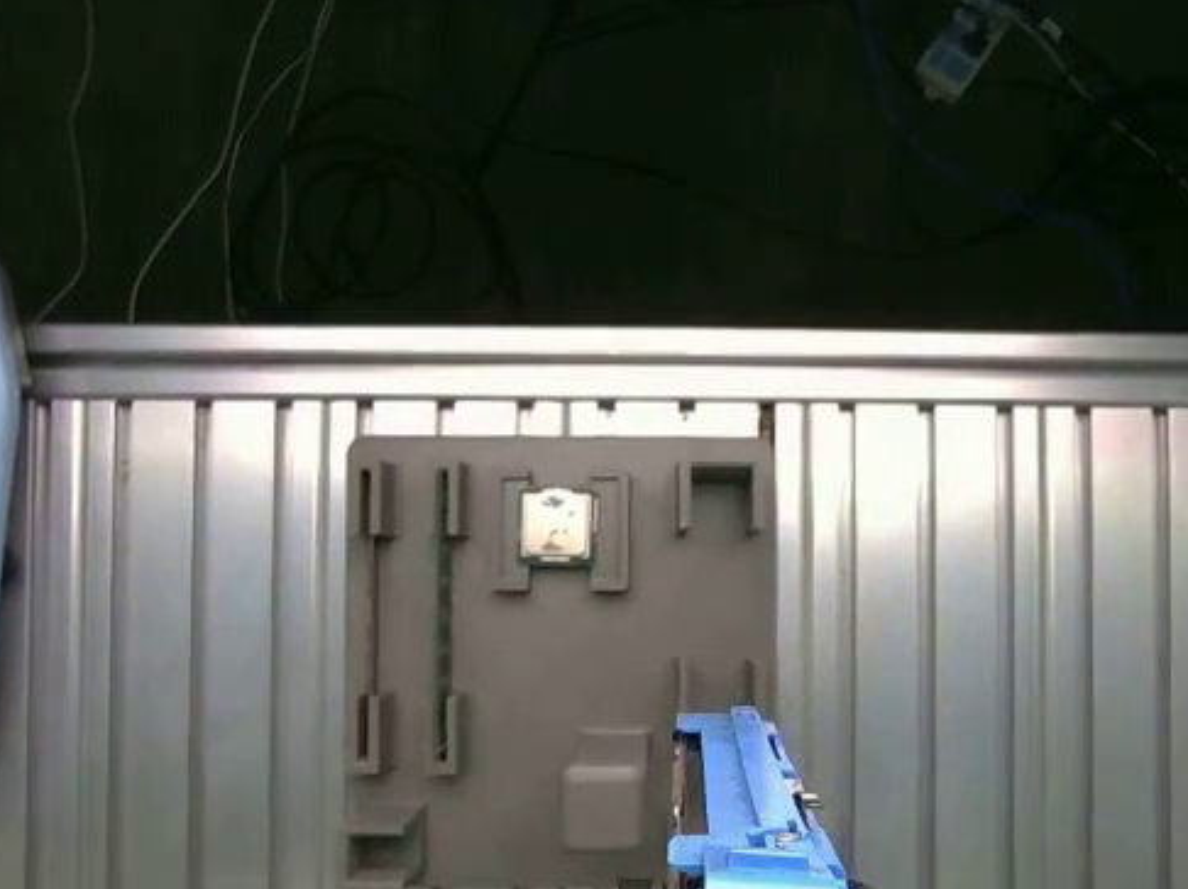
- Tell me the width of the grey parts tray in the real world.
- The span of the grey parts tray from edge to edge is 204 mm.
